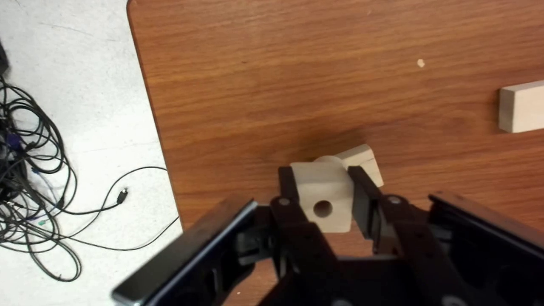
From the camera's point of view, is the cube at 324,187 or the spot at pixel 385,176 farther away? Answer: spot at pixel 385,176
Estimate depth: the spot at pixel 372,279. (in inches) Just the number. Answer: 3.5
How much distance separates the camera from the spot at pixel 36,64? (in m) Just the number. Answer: 0.962
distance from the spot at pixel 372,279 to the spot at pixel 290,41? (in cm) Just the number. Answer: 16.0
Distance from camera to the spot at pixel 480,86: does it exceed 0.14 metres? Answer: yes
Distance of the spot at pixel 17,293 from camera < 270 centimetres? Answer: yes
